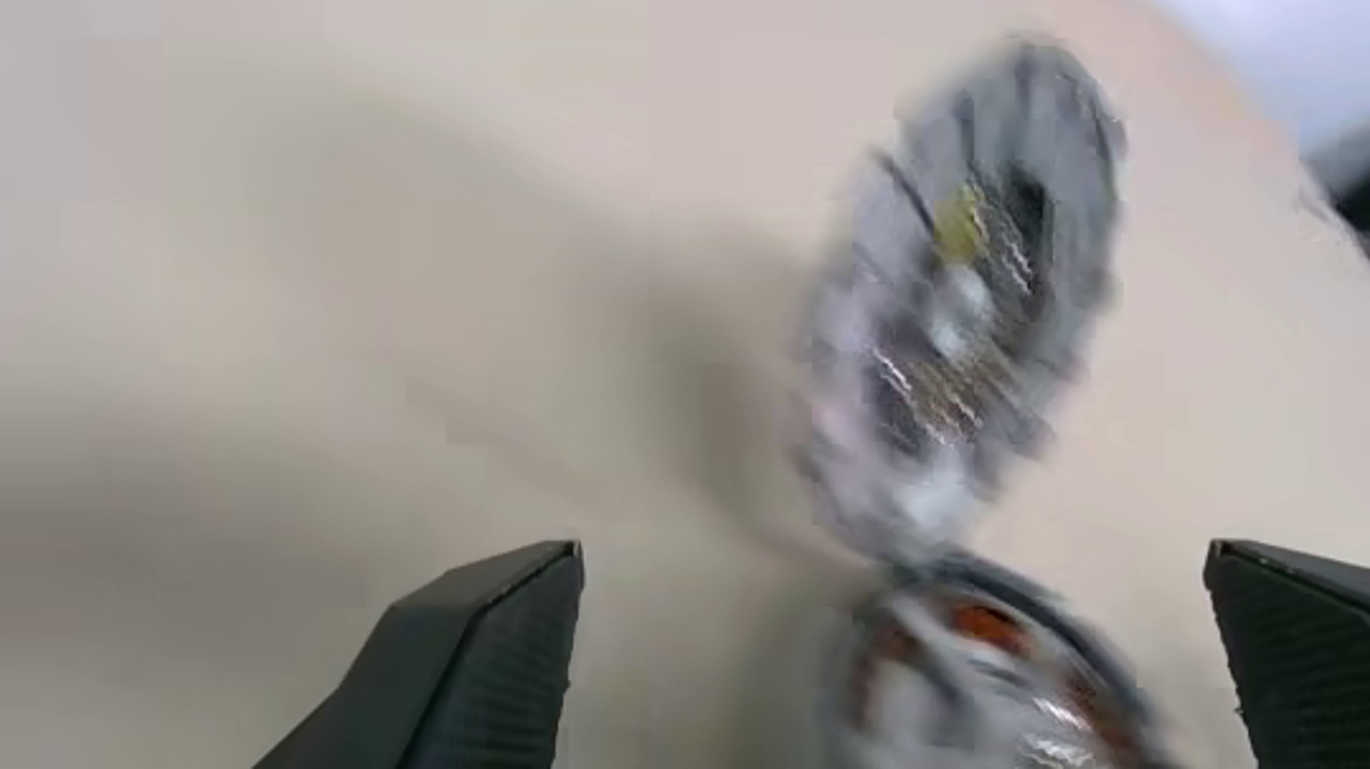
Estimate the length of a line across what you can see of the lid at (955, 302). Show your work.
True size: about 9.6 cm
Opposite edges: (853, 544), (1062, 51)
Size in pixels = sqrt((1062 - 853)^2 + (544 - 51)^2) = 535 px
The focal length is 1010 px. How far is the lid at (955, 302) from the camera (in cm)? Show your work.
Depth = focal length * true size / size in pixels = 1010 * 9.6 / 535 = 18.1 cm
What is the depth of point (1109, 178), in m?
0.21
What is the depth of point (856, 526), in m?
0.19
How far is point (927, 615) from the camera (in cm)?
20.7
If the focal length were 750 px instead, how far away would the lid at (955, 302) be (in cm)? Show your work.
Depth = focal length * true size / size in pixels = 750 * 9.6 / 535 = 13.5 cm
